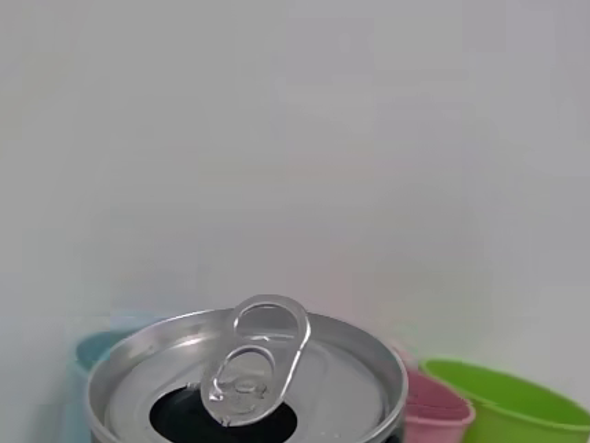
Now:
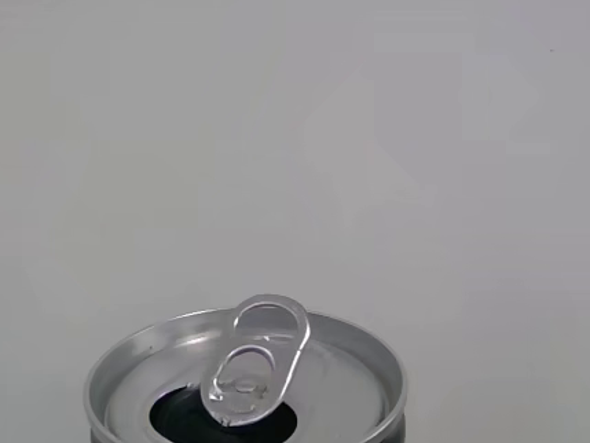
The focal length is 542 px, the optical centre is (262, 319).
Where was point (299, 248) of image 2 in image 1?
[257, 105]
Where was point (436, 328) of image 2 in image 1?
[364, 185]
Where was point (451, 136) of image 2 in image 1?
[380, 25]
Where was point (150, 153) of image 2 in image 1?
[142, 11]
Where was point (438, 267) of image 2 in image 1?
[366, 134]
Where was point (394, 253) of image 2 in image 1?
[332, 118]
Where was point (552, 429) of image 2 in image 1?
[455, 284]
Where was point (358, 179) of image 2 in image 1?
[305, 52]
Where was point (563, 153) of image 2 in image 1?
[468, 50]
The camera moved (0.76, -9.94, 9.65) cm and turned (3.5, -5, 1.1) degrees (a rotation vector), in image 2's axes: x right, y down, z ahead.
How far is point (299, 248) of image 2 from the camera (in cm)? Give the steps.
In image 1: (257, 105)
Lens distortion: small
With the camera's turn undone = (257, 105) rotated by (-3.5, 5, -1.1) degrees = (300, 142)
Disparity in y = 142 - 248 = -106 px
Pixels from centre = 142 - 319 = -177 px
Depth = (focal length * move down - pixels from centre * move ahead) / disparity = (542 * (-9.94) - (-177) * 9.65) / (-106) = (-5387.48 - (-1708.05)) / (-106) = -3679.43 / (-106) = 34.7 cm
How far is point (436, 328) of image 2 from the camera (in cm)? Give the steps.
In image 1: (364, 185)
Lens distortion: small
With the camera's turn undone = (364, 185) rotated by (-3.5, 5, -1.1) degrees = (410, 215)
Disparity in y = 215 - 328 = -113 px
Pixels from centre = 215 - 319 = -104 px
Depth = (focal length * move down - pixels from centre * move ahead) / disparity = (542 * (-9.94) - (-104) * 9.65) / (-113) = (-5387.48 - (-1003.6)) / (-113) = -4383.88 / (-113) = 38.8 cm
